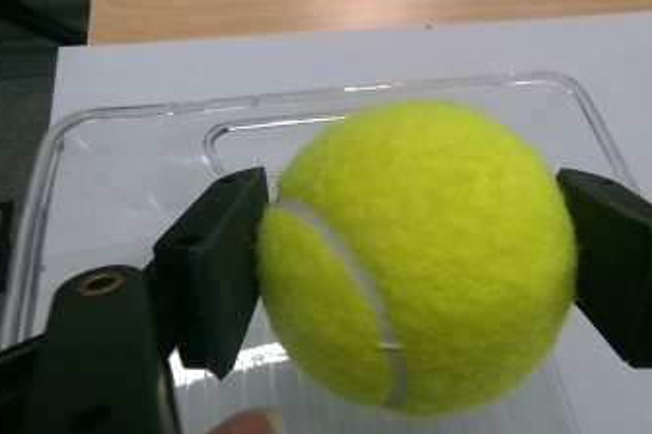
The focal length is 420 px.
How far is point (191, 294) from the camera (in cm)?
7.6
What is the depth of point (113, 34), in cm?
25.8
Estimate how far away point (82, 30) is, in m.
1.106
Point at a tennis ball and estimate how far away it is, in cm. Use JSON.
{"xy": [415, 242], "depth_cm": 7.5}
